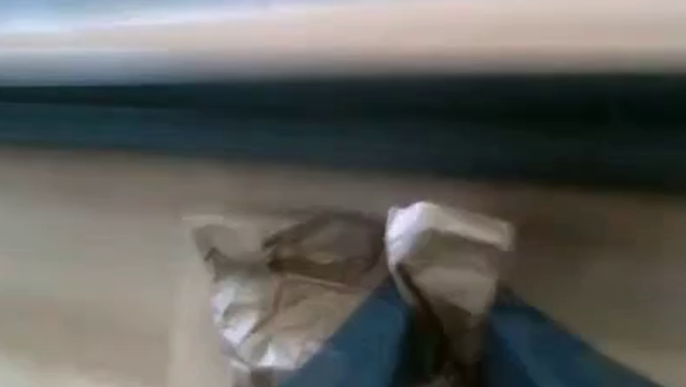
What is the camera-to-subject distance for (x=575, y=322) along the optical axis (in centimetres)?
9.9

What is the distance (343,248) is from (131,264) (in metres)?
0.060

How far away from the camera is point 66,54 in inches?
5.37

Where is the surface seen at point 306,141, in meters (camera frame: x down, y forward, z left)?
(-0.011, 0.123, 0.008)

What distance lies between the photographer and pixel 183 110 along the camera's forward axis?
5.10 inches

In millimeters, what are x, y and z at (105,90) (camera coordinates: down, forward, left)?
(-24, 133, 54)

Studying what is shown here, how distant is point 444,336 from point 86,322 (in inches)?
3.88

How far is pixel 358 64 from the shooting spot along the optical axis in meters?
0.105

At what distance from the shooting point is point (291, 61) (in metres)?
0.111

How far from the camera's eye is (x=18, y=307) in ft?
0.510

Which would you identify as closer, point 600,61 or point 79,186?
point 600,61

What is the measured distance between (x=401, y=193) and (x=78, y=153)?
9.1 cm

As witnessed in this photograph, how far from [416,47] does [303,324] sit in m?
0.057

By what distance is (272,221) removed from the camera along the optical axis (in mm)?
122

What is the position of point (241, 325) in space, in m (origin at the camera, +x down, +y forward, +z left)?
(0.027, 0.116, 0.021)

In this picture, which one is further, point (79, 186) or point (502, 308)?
point (79, 186)

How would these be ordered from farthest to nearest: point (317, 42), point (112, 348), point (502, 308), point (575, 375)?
point (112, 348) > point (317, 42) > point (502, 308) > point (575, 375)

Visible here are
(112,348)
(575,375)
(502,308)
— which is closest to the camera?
(575,375)

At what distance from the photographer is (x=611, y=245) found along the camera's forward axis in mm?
98

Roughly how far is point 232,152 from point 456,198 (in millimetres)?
54

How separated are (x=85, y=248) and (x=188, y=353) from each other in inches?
1.63

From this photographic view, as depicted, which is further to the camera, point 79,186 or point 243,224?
point 79,186

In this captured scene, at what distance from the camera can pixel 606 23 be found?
9.1 centimetres
